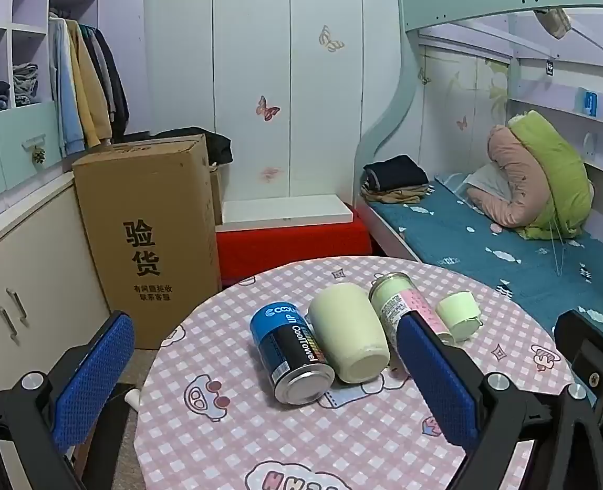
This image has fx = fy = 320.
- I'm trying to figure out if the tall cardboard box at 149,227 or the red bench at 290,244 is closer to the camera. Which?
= tall cardboard box
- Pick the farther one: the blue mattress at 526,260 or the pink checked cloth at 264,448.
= blue mattress
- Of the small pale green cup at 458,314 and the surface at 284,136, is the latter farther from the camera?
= Yes.
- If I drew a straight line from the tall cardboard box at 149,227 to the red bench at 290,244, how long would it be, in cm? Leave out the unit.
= 67.3
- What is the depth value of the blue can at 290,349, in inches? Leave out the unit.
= 12.6
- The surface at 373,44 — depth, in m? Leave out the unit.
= 1.501
